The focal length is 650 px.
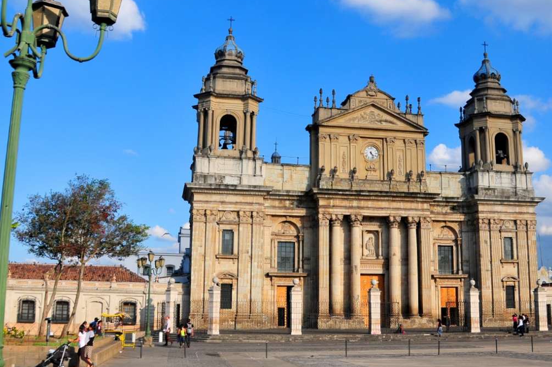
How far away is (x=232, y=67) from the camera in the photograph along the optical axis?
48.6 meters

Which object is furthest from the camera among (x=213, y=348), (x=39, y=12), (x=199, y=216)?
(x=199, y=216)

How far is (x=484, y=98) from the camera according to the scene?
51.6 metres

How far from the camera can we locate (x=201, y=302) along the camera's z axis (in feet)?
145

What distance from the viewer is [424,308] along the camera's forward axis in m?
46.5

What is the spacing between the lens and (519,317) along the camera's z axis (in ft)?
140

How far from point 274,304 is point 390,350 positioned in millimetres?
16864

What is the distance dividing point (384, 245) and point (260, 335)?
44.1 feet

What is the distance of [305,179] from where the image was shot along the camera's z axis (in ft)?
158

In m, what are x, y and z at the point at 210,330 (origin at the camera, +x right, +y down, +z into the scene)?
(-3.85, 8.69, 39.27)

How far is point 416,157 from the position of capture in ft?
160

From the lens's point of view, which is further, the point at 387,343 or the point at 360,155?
the point at 360,155

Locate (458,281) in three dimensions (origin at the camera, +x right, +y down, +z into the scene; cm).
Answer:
(1386, 746, 4882)

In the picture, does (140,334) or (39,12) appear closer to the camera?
(39,12)

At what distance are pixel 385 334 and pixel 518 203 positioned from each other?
649 inches

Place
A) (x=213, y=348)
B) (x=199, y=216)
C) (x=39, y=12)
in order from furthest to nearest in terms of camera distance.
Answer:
(x=199, y=216), (x=213, y=348), (x=39, y=12)

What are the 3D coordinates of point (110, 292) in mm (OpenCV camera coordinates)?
(-12492, 8267, 50886)

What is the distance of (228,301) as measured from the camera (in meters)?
45.0

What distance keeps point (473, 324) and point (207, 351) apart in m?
19.8

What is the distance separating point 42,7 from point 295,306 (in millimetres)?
31895

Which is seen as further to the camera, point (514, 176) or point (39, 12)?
point (514, 176)

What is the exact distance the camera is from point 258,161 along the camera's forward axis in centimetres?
4667

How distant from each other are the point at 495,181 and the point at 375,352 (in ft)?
84.1
